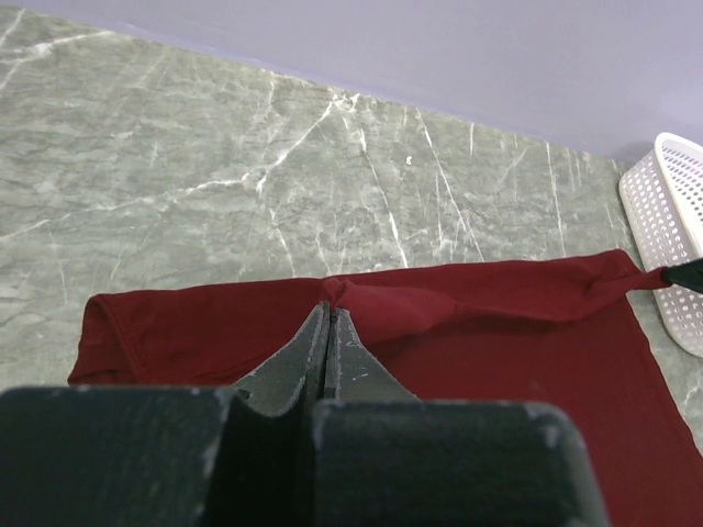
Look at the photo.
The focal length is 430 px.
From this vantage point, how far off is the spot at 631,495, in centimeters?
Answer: It's roughly 44.2 cm from the lens.
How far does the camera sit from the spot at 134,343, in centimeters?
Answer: I'd say 30.0 cm.
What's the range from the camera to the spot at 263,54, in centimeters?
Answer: Estimated at 46.7 cm.
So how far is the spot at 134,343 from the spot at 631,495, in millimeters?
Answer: Somewhere around 501 mm.
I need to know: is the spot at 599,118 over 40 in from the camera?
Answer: No.
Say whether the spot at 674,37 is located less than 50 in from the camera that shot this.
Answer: Yes.
